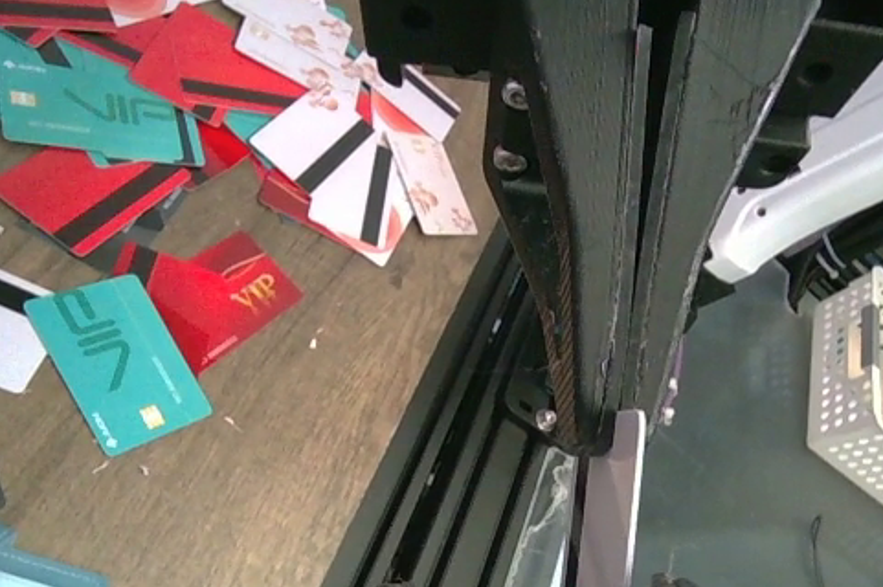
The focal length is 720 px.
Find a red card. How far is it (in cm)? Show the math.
Position in the image: (81, 204)
Edges: (69, 151), (122, 228)
Span in pixels = √((122 − 69)² + (228 − 151)²) = 93 px
Physical span ≈ 5.0 cm
Distance from the camera = focal length × physical span / span in pixels = 720 × 5.0 / 93 = 38.7 cm
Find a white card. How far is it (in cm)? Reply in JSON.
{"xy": [421, 158], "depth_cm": 53.9}
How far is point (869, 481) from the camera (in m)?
0.71
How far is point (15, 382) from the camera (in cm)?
32.6
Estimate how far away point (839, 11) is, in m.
0.14
